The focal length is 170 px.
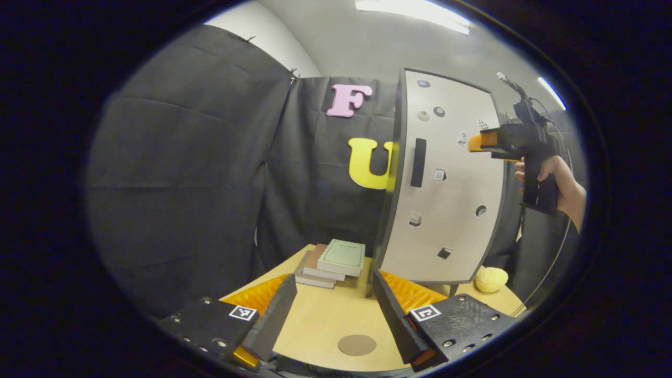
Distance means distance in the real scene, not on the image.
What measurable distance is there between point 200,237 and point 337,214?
2.892ft

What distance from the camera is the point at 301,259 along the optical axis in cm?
72.2

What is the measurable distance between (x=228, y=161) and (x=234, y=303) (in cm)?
103.3

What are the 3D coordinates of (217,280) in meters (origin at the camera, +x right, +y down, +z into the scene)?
(-0.810, 0.706, 0.769)

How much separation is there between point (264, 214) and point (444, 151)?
111.9cm

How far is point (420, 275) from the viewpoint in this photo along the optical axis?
416mm

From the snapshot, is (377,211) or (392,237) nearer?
(392,237)

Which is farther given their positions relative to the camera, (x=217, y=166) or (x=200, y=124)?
(x=217, y=166)

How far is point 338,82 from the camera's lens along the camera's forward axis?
3.590 feet

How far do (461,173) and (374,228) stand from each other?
672 mm

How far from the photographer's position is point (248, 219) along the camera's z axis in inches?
41.77

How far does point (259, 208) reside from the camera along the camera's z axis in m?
1.101

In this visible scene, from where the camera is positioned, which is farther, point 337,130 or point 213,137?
point 337,130

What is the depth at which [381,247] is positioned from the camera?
1.500 ft

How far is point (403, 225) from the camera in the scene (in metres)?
0.435

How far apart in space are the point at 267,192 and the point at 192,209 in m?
0.533

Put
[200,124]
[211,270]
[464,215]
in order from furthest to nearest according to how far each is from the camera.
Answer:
[211,270] → [200,124] → [464,215]

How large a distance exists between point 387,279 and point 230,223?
3.597ft

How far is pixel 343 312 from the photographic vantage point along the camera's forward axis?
439mm

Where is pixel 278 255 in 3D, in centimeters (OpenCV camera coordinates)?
(-42.7, 55.3, 110.2)

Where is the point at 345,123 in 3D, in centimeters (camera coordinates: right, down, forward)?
(6.4, -49.4, 104.8)

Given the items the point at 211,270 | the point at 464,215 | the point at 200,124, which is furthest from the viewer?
the point at 211,270

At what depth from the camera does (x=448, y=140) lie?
40.0 cm
